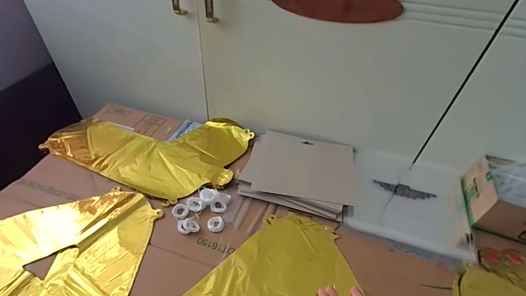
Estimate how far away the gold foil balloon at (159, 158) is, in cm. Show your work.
Opposite edges: (39, 147), (247, 147)
Real size ≈ 45.5 cm
Size in pixels = 247 - 39 = 208 px
Focal length ≈ 290 px
Depth = focal length · real size / size in pixels = 290 · 45.5 / 208 = 63.4 cm
